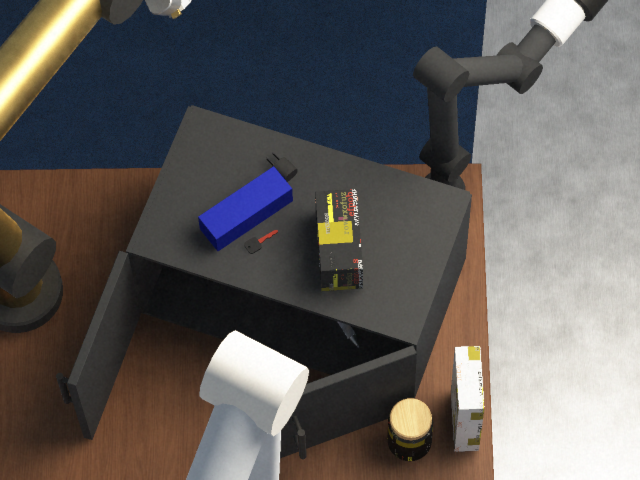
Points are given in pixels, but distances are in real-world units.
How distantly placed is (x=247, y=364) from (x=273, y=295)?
28.95 inches

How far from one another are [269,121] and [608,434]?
0.984 m

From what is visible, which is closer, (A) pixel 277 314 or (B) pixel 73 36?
(B) pixel 73 36

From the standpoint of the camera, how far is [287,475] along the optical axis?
3534 millimetres

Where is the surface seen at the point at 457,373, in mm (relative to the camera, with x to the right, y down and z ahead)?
(201, 195, 3405)

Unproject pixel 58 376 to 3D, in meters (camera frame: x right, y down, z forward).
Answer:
(-0.385, 0.201, 3.430)

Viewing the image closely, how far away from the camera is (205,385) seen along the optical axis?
2687 mm

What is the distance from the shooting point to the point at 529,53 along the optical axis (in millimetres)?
3523

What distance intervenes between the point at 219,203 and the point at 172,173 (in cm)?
11.2

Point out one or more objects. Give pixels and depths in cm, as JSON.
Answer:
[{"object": "box", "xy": [467, 398], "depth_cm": 338.8}, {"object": "plug", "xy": [284, 167], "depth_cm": 347.2}]

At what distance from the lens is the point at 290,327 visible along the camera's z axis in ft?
11.901

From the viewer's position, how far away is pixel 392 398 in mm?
3494

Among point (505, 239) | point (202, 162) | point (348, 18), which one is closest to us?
point (202, 162)

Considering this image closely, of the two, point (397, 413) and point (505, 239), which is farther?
point (505, 239)

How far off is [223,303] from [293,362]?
0.958 metres

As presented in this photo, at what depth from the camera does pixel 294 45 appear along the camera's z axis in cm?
383.6

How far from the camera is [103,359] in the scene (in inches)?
137.01

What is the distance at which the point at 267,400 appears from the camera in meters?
2.663
